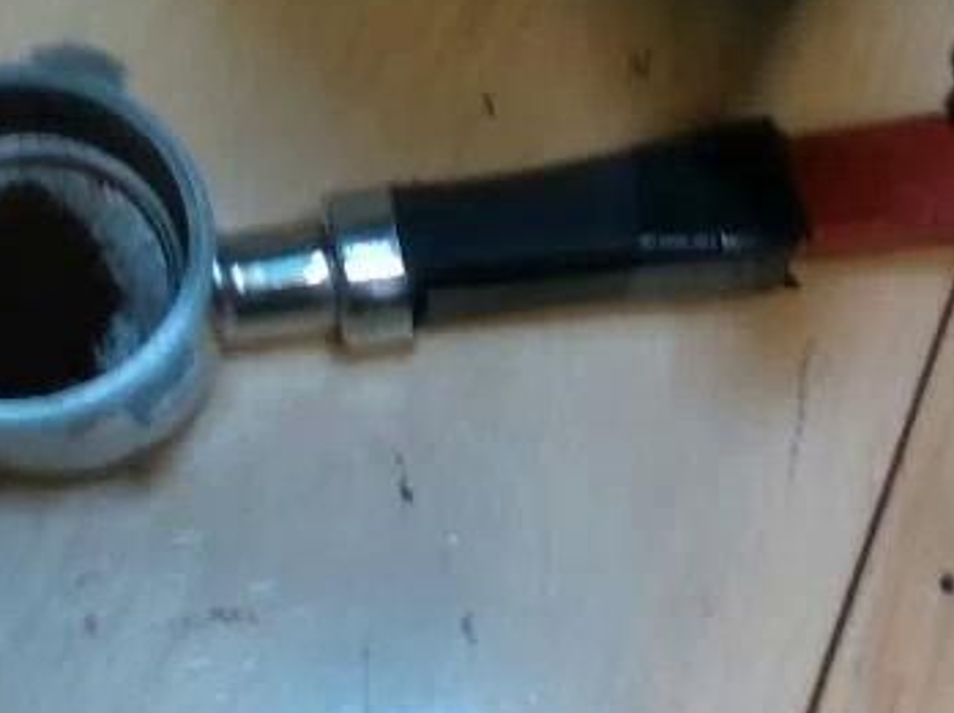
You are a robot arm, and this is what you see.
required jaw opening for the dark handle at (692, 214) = 2 cm
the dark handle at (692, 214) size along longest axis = 7 cm
